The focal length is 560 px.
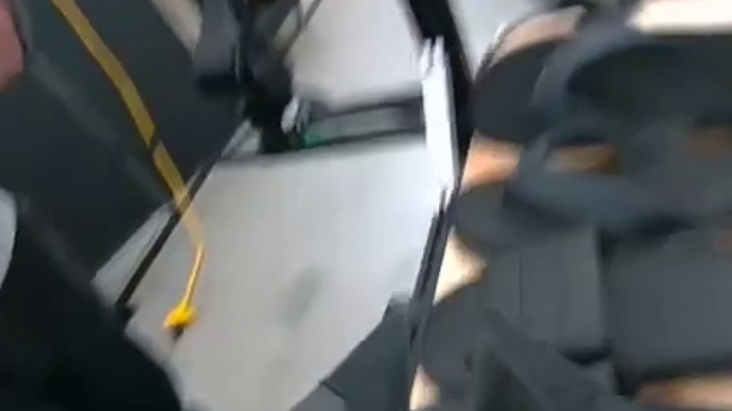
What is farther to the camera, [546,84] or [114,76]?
[114,76]

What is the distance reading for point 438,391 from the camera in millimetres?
376

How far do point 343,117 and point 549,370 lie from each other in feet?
2.11

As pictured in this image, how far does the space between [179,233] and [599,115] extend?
2162 mm

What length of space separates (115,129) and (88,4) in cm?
47.0

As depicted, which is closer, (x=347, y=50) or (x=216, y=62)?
(x=216, y=62)

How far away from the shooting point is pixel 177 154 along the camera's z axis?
8.284 feet

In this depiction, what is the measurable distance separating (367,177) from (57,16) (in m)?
1.26

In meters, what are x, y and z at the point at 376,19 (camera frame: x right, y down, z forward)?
(0.057, -0.966, 2.950)

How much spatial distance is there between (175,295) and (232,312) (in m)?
0.33

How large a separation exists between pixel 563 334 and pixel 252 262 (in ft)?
5.80

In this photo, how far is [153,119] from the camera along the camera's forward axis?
2.42 meters

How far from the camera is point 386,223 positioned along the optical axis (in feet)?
6.09

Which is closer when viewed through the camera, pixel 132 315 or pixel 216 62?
pixel 216 62

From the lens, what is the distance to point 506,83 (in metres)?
0.50

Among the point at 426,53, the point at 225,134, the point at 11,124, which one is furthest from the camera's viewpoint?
the point at 225,134

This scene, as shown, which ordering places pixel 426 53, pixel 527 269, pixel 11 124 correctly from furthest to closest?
pixel 11 124, pixel 426 53, pixel 527 269

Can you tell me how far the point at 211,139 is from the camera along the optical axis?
8.769 feet

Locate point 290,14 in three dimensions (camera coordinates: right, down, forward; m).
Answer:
(-0.450, -1.145, 3.417)

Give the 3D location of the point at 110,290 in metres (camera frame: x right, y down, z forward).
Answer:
(-1.010, 0.338, 2.200)

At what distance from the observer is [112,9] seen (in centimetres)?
223.0

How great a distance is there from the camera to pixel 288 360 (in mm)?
1606

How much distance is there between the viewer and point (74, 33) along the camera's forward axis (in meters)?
2.13
